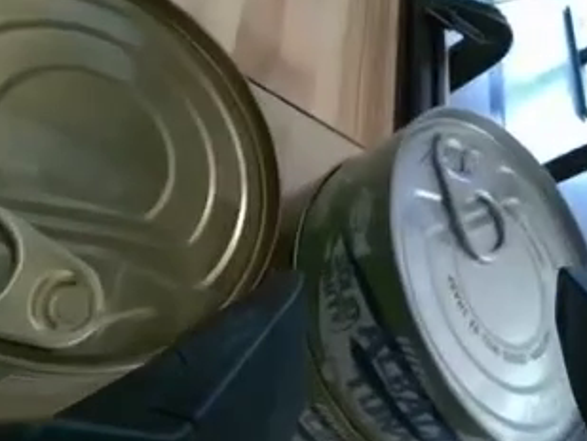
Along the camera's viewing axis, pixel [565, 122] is 2.588 meters out.
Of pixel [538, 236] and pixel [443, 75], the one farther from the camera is pixel [443, 75].
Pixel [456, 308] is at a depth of 0.122 meters.
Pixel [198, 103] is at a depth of 0.140 meters.
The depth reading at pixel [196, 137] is 0.138 meters.
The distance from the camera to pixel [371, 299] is 0.121 meters.
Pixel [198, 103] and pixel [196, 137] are 0.008 meters apart.
